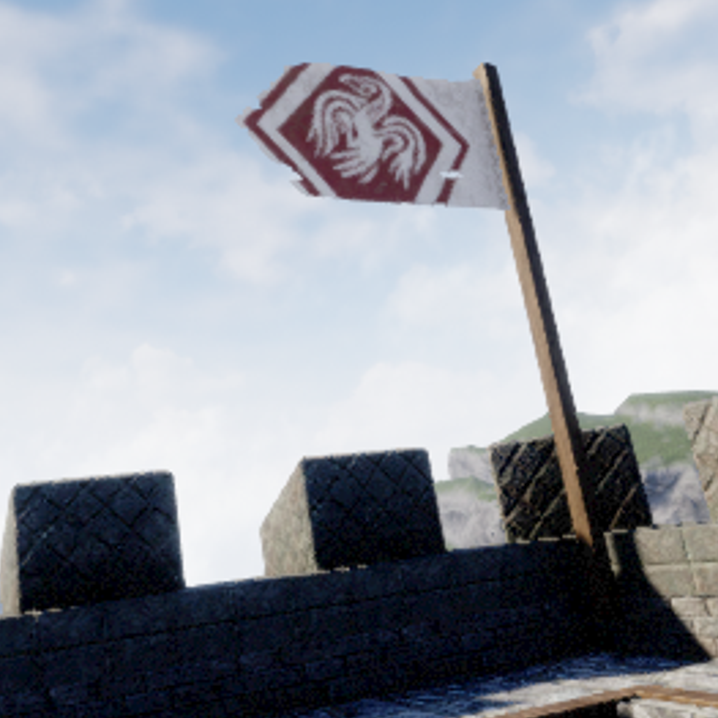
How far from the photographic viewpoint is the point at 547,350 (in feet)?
28.4

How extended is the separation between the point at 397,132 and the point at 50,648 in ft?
18.0

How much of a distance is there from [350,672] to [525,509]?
273 centimetres

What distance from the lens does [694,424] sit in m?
7.99

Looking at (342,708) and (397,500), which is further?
(397,500)

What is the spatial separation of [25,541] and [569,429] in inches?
193

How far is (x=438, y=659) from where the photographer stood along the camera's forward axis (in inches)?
312

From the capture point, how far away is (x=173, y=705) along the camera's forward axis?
676 cm

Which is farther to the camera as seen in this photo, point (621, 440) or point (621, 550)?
point (621, 440)

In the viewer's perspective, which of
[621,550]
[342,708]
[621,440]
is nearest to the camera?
[342,708]

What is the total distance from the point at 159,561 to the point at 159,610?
47 cm

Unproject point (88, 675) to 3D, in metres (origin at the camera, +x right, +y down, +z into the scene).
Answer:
(-2.07, 2.36, 6.50)

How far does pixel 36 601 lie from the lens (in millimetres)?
6692

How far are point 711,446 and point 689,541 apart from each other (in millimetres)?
803

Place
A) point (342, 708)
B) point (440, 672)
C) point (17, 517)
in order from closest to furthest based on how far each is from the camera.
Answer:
1. point (17, 517)
2. point (342, 708)
3. point (440, 672)

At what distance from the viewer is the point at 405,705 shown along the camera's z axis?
7.09 metres

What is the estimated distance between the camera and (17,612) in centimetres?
664

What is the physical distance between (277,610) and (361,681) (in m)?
0.93

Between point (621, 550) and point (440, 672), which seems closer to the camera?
point (440, 672)

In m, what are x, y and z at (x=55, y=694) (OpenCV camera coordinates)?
(-2.27, 2.46, 6.38)

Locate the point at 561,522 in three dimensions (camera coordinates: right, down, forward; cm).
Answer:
(188, 159, 924)

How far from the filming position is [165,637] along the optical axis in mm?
6838

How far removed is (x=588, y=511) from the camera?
8.38 metres
